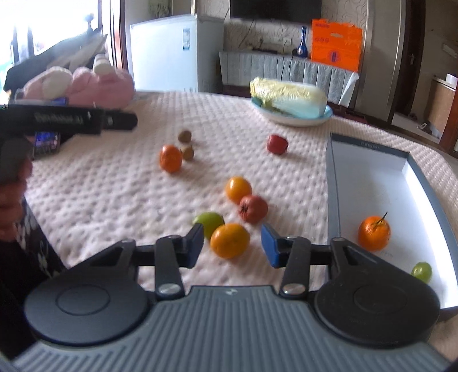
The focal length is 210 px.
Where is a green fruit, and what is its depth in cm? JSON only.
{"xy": [210, 220], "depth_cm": 20.7}
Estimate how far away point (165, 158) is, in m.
0.29
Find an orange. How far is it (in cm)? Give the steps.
Location: (229, 240)
Edge pixels: (216, 254), (243, 227)
Size in the image = sqrt((243 - 216)^2 + (254 - 227)^2) = 38 px
Physical size: about 3.6 cm
Depth = focal length * physical size / size in the image = 210 * 3.6 / 38 = 19.9 cm
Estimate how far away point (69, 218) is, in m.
0.21
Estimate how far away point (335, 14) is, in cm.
139.6
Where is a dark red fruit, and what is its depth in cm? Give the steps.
Location: (253, 208)
Edge pixels: (239, 204), (266, 213)
Size in the image = sqrt((266 - 239)^2 + (213 - 204)^2) = 28 px
Physical size: about 3.1 cm
Depth = focal length * physical size / size in the image = 210 * 3.1 / 28 = 23.2 cm
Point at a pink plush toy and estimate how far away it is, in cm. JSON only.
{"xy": [107, 87], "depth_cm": 44.6}
